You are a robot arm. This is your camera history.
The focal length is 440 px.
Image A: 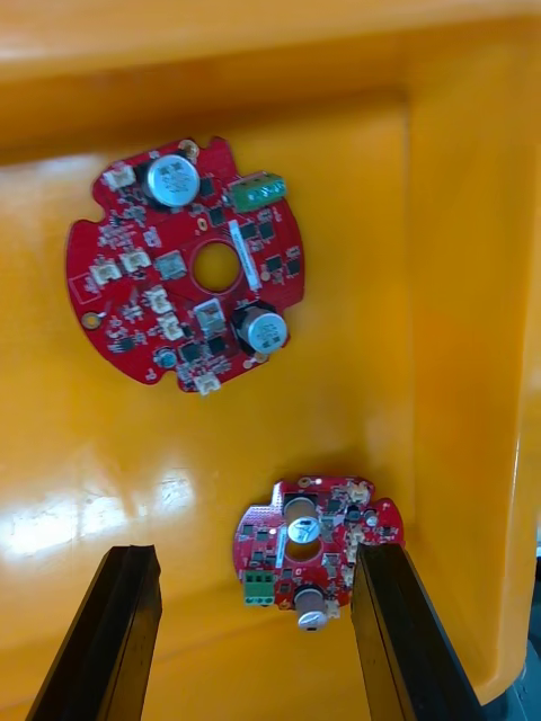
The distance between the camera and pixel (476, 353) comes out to 16.9 cm.
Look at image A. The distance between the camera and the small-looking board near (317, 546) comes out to 23.6 cm.
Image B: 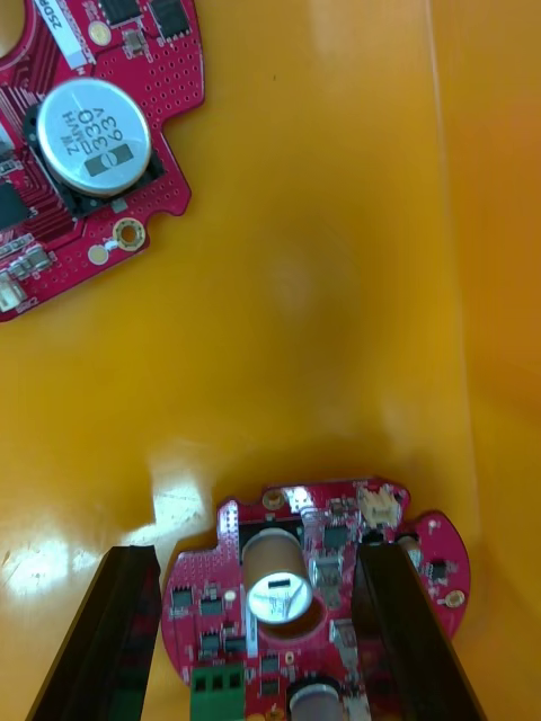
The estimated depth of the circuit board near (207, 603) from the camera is 12.2 cm.
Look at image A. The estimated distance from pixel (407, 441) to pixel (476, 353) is 8.1 cm.
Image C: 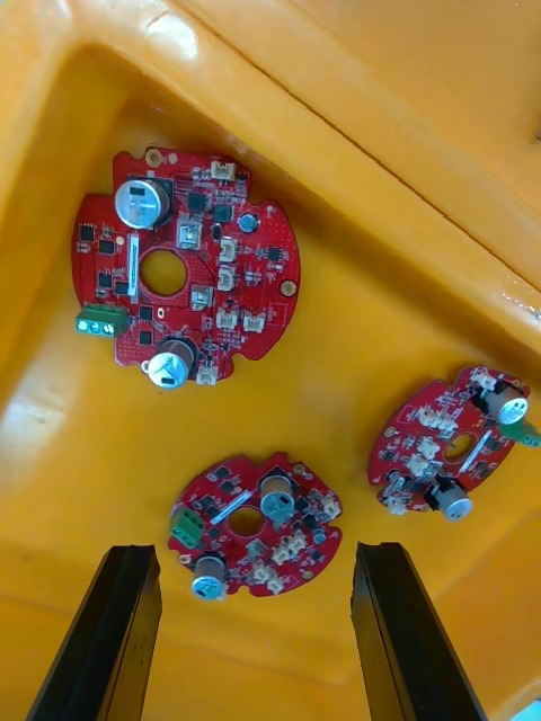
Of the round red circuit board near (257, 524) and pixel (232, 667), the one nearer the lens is the round red circuit board near (257, 524).
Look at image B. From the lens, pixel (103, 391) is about 10.0 cm away.
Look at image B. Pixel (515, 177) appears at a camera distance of 8.9 cm.
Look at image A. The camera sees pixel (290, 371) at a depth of 20.2 cm.
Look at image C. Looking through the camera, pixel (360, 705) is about 31.2 cm away.
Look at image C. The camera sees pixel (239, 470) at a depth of 22.7 cm.
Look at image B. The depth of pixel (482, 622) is 16.3 cm.
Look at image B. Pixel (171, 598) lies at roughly 12.1 cm from the camera.
